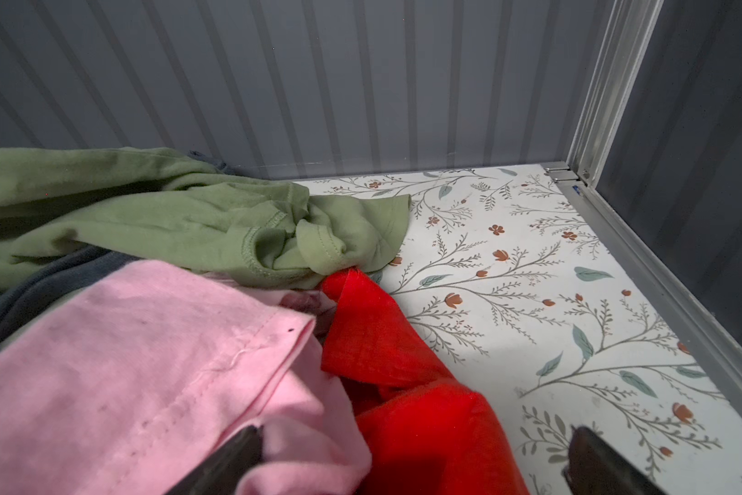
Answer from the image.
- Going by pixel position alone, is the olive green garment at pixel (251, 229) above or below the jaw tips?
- Above.
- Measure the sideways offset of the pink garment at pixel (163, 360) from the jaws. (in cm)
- Left 8.5 centimetres.
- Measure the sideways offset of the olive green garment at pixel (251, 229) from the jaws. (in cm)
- Left 10.5 centimetres.
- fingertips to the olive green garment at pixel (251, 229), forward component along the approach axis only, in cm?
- 12.8 centimetres.
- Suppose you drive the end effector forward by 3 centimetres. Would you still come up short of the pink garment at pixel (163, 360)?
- No.
